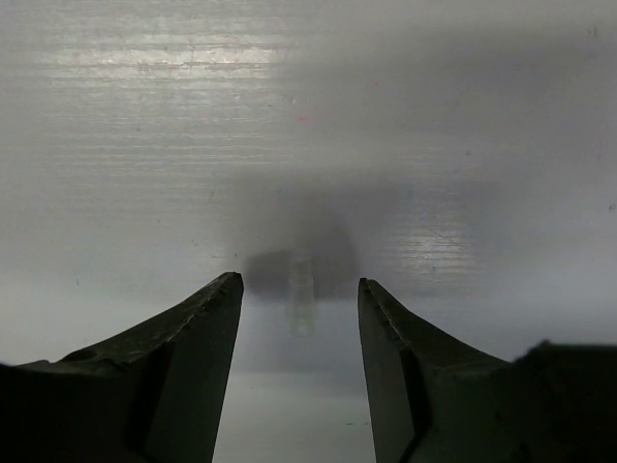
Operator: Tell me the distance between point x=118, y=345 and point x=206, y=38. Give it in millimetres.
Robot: 100 millimetres
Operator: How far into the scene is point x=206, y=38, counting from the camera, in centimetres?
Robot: 13.3 centimetres
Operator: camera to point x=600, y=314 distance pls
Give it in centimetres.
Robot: 16.5 centimetres
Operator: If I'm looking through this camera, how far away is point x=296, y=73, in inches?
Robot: 5.4 inches
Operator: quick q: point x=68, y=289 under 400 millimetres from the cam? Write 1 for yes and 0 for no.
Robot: 1
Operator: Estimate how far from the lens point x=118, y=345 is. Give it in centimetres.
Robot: 8.2 centimetres
